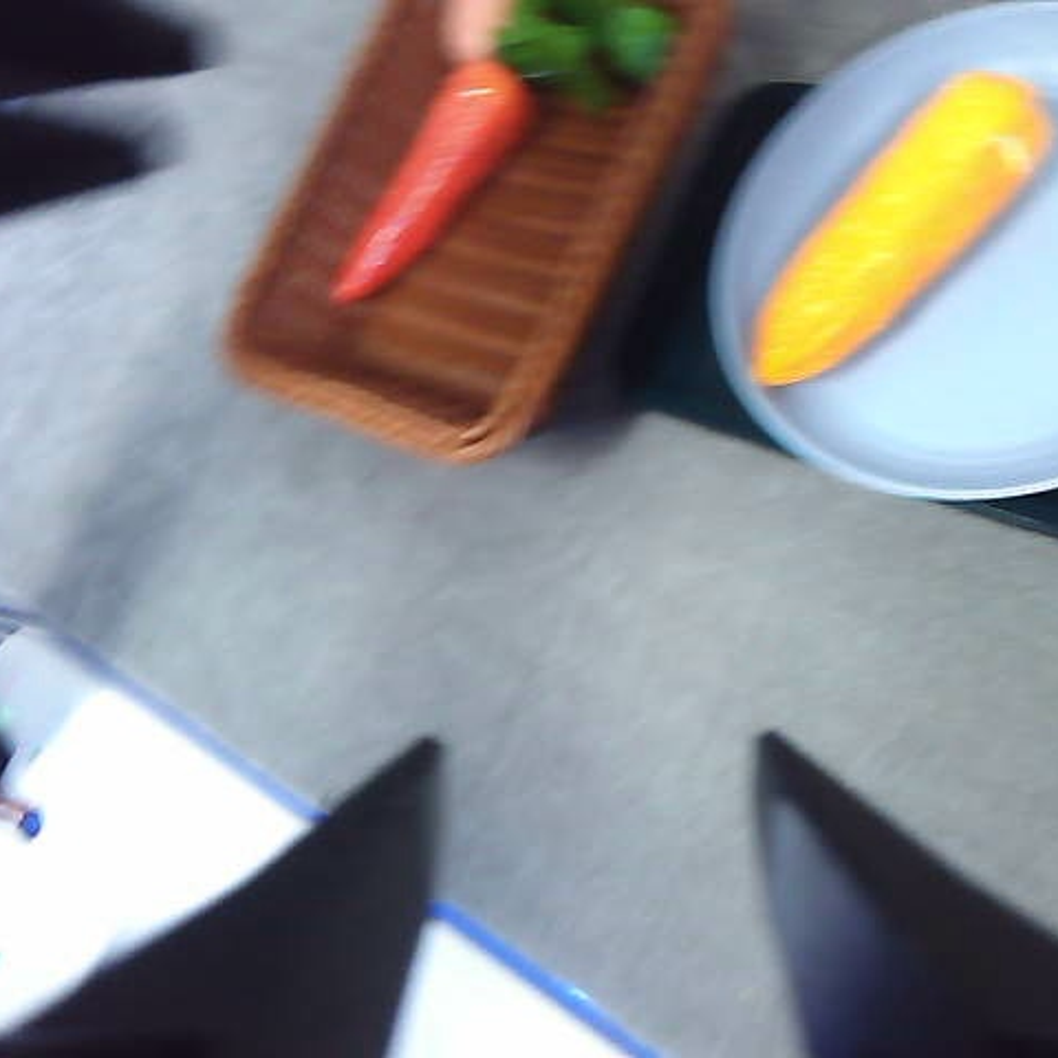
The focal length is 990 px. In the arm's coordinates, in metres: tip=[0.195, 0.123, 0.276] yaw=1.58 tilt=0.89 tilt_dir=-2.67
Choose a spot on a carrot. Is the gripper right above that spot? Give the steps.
Carrot: pixel (433, 177)
Going straight down, the gripper lands at: (958, 885)
Error right in the image ≈ -0.190 m
Error up in the image ≈ 0.319 m
Image right, in the arm's axes = (cos(yaw), sin(yaw)) = (cos(1.58), sin(1.58)) = (-0.009, 1.000)
Image up, in the arm's axes = (-sin(yaw), cos(yaw)) = (-1.000, -0.009)
Move = error right × image right + error up × image up = -0.190 × (-0.009, 1.000) + 0.319 × (-1.000, -0.009) = (-0.317, -0.193) m
Target = tip + move = (0.195, 0.123) + (-0.317, -0.193) = (-0.122, -0.070) m
Distance to move = √((-0.317)² + (-0.193)²) = 0.371 m
Lined up (within 0.02 m)? 0.371 ≥ 0.02, so no
